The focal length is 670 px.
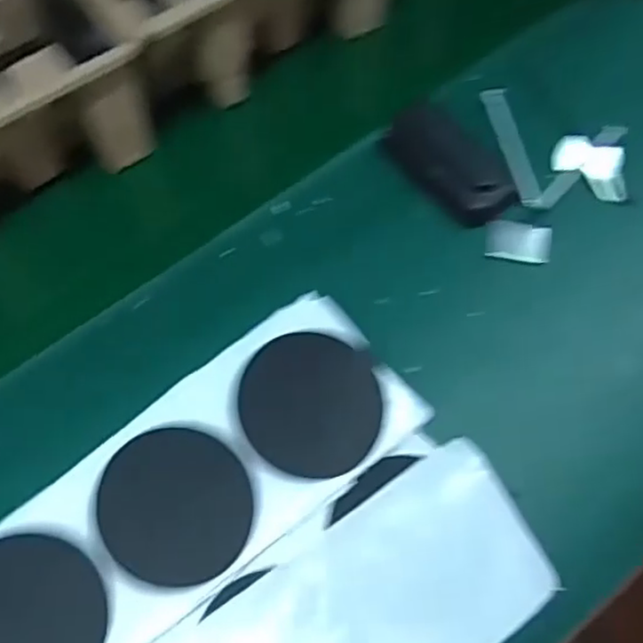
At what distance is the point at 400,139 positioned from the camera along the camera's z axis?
0.52 metres

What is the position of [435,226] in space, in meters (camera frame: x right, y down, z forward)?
(0.082, -0.068, 0.490)

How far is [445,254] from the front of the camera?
0.48 metres

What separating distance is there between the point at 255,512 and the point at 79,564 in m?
0.10

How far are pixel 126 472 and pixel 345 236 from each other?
22.4cm

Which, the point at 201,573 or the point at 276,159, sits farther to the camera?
the point at 276,159

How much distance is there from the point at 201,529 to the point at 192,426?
2.45 inches

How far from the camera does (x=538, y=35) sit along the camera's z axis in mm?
615

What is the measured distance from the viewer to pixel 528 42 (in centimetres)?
61.6

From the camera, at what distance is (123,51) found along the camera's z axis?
0.43 meters

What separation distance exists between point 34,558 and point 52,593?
2.3cm

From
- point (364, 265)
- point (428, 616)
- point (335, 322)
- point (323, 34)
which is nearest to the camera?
point (428, 616)

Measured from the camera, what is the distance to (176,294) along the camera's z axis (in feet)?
1.55

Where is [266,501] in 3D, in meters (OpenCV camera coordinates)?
(-0.032, 0.106, 0.390)

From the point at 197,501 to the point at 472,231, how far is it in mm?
268

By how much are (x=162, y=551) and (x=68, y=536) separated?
2.17 inches

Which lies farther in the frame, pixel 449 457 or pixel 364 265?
pixel 364 265

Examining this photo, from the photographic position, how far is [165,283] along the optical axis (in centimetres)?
47.5

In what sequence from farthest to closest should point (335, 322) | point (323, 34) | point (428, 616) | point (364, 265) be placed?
point (323, 34), point (364, 265), point (335, 322), point (428, 616)

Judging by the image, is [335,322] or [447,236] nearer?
[335,322]

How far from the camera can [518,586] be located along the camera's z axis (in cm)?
37.5

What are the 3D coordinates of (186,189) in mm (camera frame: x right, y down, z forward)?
(-112, -110, 569)

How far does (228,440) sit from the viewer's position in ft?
1.32
